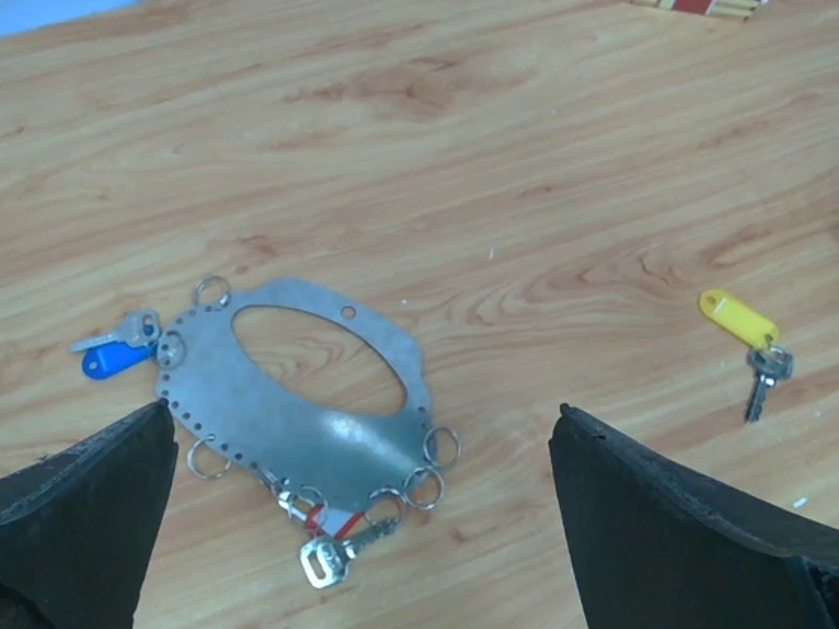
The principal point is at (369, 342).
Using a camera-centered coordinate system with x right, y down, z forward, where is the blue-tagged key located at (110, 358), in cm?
(-15.2, 0.9, 38.2)
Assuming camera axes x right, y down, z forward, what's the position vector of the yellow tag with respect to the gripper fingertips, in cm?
(21.7, -3.5, 24.0)
